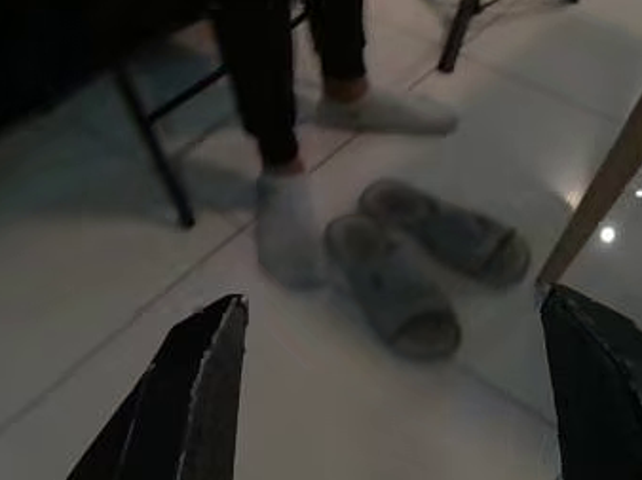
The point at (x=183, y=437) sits 7.5 centimeters from the camera.
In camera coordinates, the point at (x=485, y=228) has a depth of 103.8 centimeters.
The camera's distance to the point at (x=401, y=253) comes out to 102.9 centimeters.
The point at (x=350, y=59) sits 113.2 centimeters from the camera.
